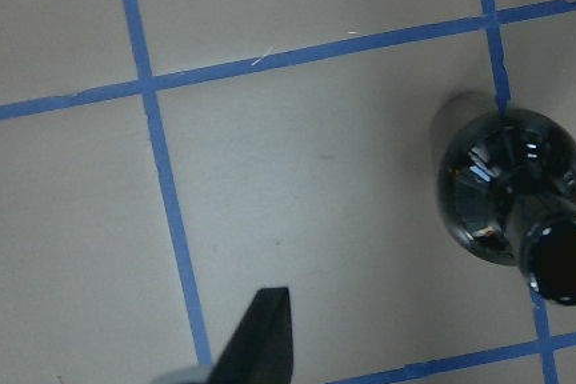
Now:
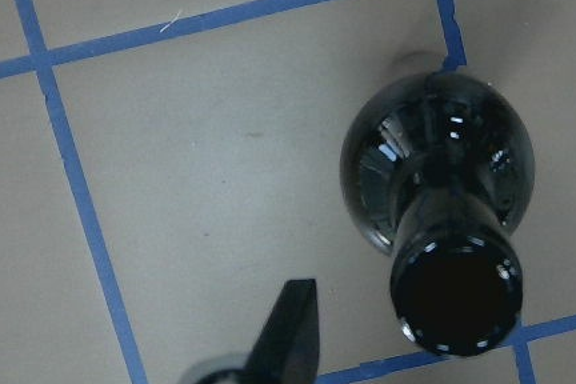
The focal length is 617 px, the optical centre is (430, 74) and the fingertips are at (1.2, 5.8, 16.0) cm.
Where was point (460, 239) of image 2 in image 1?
[568, 223]
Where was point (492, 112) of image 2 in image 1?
[558, 140]
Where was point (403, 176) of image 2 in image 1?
[497, 188]
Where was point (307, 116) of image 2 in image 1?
[373, 143]
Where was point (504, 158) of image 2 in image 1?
[571, 175]
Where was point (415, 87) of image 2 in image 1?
[494, 120]
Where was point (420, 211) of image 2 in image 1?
[525, 209]
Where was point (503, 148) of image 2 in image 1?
[568, 169]
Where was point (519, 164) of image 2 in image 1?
out of view
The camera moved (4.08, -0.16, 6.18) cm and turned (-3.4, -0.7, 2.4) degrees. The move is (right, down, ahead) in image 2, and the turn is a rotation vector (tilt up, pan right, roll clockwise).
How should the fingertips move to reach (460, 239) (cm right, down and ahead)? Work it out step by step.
Same point in image 1: (568, 223)
Lens distortion: small
With the camera's turn undone = (568, 223) rotated by (3.4, 0.7, -2.4) degrees = (580, 179)
Disparity in x = 580 - 460 = 120 px
Pixels from centre = 580 - 430 = 150 px
Depth = (focal length · move right - pixels from centre · move ahead) / disparity = (617 · 4.08 - 150 · 6.18) / 120 = (2517.36 - 927) / 120 = 1590.36 / 120 = 13.3 cm
Right of the camera = (x - centre x) · depth / focal length = (460 - 430) · 13.3 / 617 = 0.6 cm
Down from the camera = (y - centre y) · depth / focal length = (239 - 74) · 13.3 / 617 = 3.6 cm
From the fingertips = (right, down, depth) - fingertips = (0.6, 3.6, 13.3) - (1.2, 5.8, 16.0) = (-0.6, -2.2, -2.7) cm
Between the fingers? no
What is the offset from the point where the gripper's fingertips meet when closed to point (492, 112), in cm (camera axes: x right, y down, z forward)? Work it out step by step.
Same point in image 1: (558, 140)
Lens distortion: small
With the camera's turn undone = (558, 140) rotated by (3.4, 0.7, -2.4) degrees = (567, 98)
Disparity in x = 567 - 492 = 75 px
Pixels from centre = 567 - 430 = 137 px
Depth = (focal length · move right - pixels from centre · move ahead) / disparity = (617 · 4.08 - 137 · 6.18) / 75 = (2517.36 - 846.66) / 75 = 1670.7 / 75 = 22.3 cm
Right of the camera = (x - centre x) · depth / focal length = (492 - 430) · 22.3 / 617 = 2.2 cm
Down from the camera = (y - centre y) · depth / focal length = (112 - 74) · 22.3 / 617 = 1.4 cm
From the fingertips = (right, down, depth) - fingertips = (2.2, 1.4, 22.3) - (1.2, 5.8, 16.0) = (1.0, -4.4, 6.3) cm
Between the fingers? no
